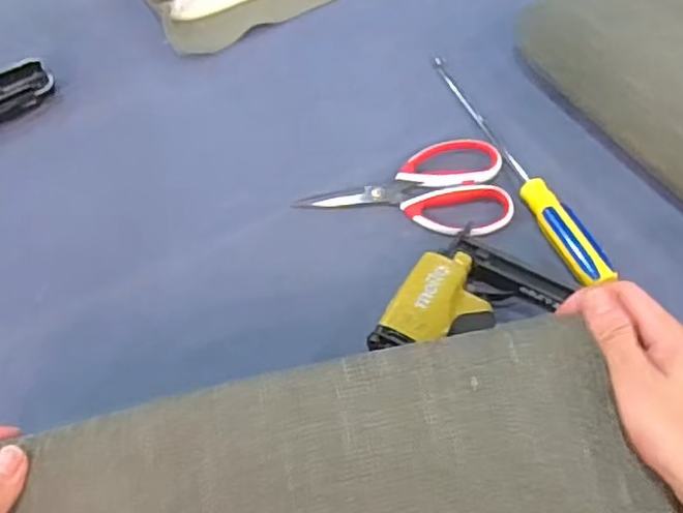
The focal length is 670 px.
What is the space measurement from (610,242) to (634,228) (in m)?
0.027

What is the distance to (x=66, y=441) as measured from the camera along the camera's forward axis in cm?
39.9

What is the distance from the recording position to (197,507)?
0.386 m

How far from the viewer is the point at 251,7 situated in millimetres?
730

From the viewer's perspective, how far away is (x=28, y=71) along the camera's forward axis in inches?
26.31

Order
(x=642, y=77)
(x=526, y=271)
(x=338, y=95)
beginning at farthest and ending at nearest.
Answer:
(x=338, y=95) > (x=642, y=77) > (x=526, y=271)

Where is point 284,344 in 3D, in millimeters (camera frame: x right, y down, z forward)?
(-48, 73, 556)

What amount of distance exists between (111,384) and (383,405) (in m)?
0.237

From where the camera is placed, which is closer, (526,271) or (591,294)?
(591,294)

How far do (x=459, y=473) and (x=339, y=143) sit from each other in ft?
1.167

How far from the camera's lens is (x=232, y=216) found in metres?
0.616

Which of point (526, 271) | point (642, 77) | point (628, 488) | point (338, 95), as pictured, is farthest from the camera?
point (338, 95)

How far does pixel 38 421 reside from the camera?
0.492 metres

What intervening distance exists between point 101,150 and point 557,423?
18.55 inches

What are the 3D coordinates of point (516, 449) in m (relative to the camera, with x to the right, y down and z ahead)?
(0.106, 0.117, 0.406)

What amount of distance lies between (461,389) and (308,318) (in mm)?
187

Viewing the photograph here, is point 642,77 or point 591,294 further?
point 642,77

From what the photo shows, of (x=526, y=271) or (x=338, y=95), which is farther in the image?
(x=338, y=95)

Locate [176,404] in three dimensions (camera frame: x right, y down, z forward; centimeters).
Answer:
(-10.0, 9.0, 40.8)

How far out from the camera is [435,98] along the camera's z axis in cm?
67.0

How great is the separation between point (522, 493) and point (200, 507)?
0.189m

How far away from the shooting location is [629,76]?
592mm

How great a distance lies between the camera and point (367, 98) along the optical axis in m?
0.680
